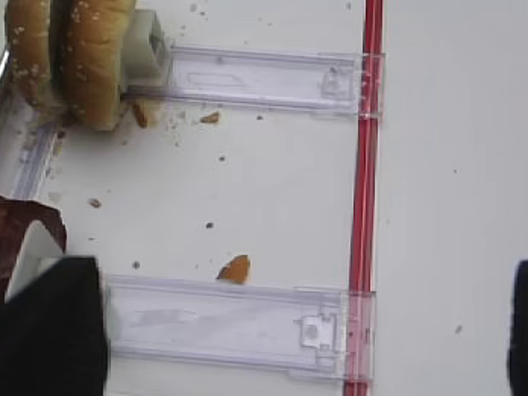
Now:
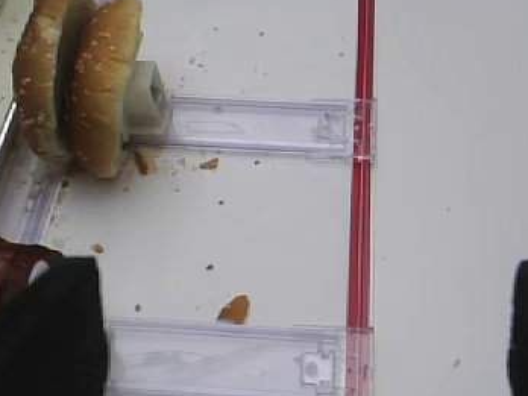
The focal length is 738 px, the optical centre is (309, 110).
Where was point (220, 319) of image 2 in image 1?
[220, 278]
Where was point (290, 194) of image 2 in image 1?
[293, 152]
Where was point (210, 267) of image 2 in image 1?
[209, 225]
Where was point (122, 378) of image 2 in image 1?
[119, 337]
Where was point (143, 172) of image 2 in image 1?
[142, 124]
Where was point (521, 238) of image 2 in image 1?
out of view
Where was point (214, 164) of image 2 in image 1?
[215, 118]
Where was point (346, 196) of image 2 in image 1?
[351, 155]
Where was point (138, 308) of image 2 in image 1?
[136, 265]
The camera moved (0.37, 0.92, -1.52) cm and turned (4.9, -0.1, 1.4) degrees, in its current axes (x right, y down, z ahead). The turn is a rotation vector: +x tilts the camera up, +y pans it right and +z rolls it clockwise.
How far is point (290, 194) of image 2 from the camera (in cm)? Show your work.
Match in image 1: (293, 152)
Lens distortion: small
With the camera's turn undone = (293, 152) rotated by (-4.9, 0.1, -1.4) degrees = (296, 216)
Disparity in y = 216 - 194 = 22 px
Pixels from centre = 216 - 110 = 106 px
Depth = (focal length × move down - pixels from centre × move ahead) / disparity = (738 × 0.92 - 106 × (-1.52)) / 22 = (678.96 - (-161.12)) / 22 = 840.08 / 22 = 38.2 cm
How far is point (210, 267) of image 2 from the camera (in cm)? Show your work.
Match in image 1: (209, 225)
Lens distortion: small
With the camera's turn undone = (209, 225) rotated by (-4.9, 0.1, -1.4) degrees = (212, 293)
Disparity in y = 293 - 267 = 26 px
Pixels from centre = 293 - 110 = 183 px
Depth = (focal length × move down - pixels from centre × move ahead) / disparity = (738 × 0.92 - 183 × (-1.52)) / 26 = (678.96 - (-278.16)) / 26 = 957.12 / 26 = 36.8 cm
